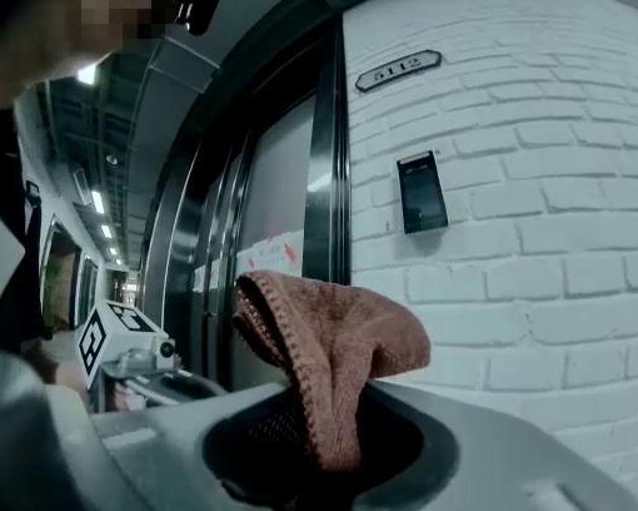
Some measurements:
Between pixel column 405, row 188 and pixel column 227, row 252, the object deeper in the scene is pixel column 227, row 252.
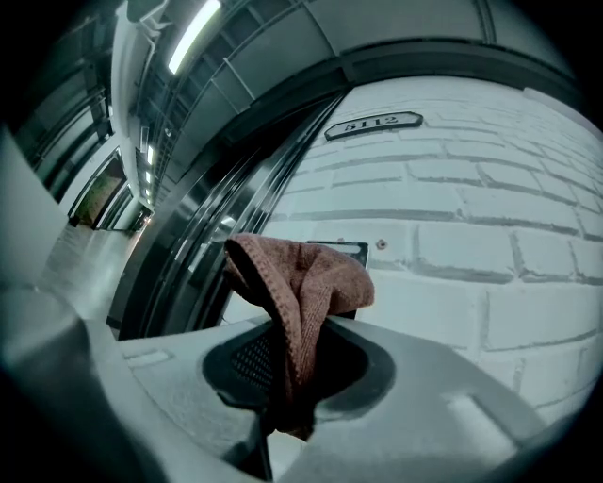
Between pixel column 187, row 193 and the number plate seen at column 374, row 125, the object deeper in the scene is pixel column 187, row 193.
